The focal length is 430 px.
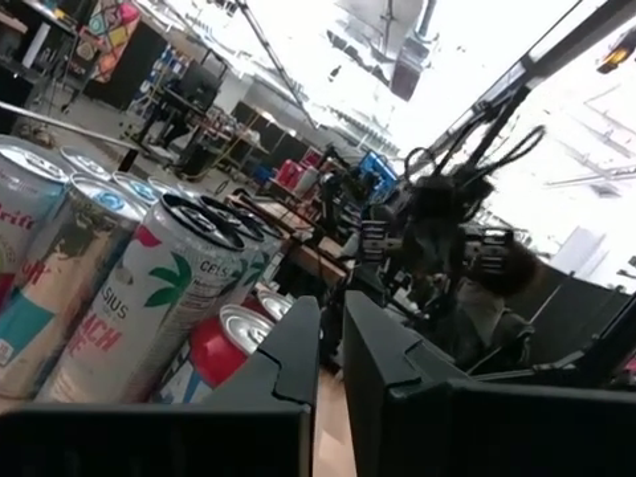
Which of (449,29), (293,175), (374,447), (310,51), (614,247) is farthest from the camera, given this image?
(310,51)

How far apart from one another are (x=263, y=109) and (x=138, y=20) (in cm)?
190.8

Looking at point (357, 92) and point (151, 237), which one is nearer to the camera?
point (151, 237)

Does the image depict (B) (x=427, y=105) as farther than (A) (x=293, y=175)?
Yes

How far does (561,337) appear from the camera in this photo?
122.94 inches

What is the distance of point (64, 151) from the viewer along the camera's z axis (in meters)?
0.305

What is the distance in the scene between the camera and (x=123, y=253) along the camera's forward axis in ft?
0.724

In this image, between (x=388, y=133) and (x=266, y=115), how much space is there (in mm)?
1473

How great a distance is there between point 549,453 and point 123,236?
9.03 inches

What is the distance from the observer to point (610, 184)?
15.042 ft

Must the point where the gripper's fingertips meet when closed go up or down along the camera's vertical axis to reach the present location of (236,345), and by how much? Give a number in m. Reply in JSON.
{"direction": "down", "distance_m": 0.034}

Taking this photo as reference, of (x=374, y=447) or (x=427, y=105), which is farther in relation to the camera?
(x=427, y=105)

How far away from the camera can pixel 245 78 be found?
515.4 centimetres

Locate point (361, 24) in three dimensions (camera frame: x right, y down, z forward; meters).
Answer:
(0.458, -2.335, 4.740)

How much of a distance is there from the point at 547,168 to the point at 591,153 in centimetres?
40.1

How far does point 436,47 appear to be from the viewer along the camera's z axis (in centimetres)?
422.0

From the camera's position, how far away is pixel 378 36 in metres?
4.722

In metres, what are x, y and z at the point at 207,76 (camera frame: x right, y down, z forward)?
(-1.365, -1.994, 5.171)

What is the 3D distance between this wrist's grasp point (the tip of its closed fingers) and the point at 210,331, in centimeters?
13.1

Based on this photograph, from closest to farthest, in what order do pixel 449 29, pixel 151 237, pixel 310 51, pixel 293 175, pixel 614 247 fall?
pixel 151 237
pixel 293 175
pixel 449 29
pixel 614 247
pixel 310 51

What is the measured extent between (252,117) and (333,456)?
5.105 m

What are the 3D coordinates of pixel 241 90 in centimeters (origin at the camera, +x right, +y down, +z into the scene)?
(-93.9, -180.4, 518.3)

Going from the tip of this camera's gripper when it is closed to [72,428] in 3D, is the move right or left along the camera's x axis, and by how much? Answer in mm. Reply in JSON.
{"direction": "left", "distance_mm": 21}

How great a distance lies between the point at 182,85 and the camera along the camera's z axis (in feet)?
17.039

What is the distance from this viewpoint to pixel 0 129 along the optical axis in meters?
2.923

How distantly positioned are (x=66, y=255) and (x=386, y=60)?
16.505 feet

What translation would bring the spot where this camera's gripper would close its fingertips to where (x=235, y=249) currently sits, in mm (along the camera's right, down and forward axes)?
(-45, -14, 116)
